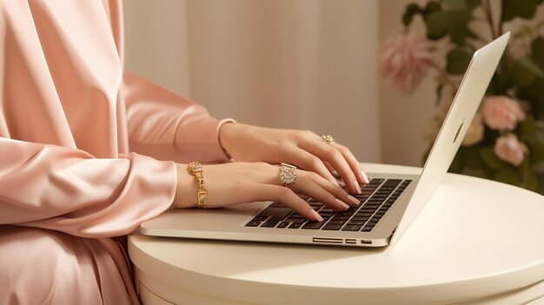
Distance from the laptop keyboard at (336,219) to the gold bracelet at (200,177)?
A) 15cm
B) 27cm
A

